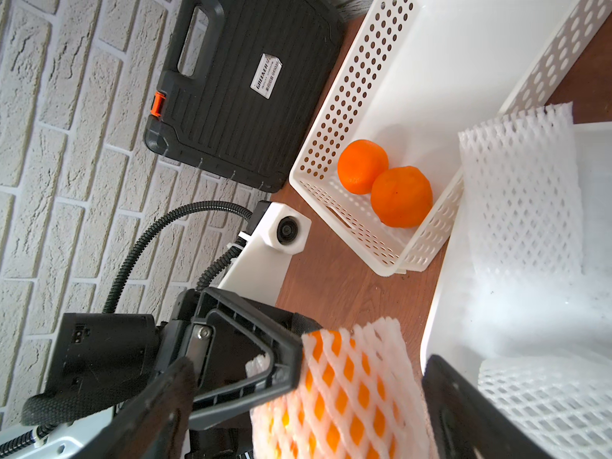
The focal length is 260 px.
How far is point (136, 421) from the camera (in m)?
0.07
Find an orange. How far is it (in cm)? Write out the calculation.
Location: (403, 191)
Edge pixels: (371, 196), (432, 196)
Span in the image = 432 - 371 = 61 px
Actual span ~ 7.0 cm
Depth = focal length * actual span / span in the image = 260 * 7.0 / 61 = 29.8 cm
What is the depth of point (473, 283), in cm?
27.1
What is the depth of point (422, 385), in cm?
10.1
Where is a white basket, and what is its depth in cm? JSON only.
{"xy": [438, 58], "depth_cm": 36.0}
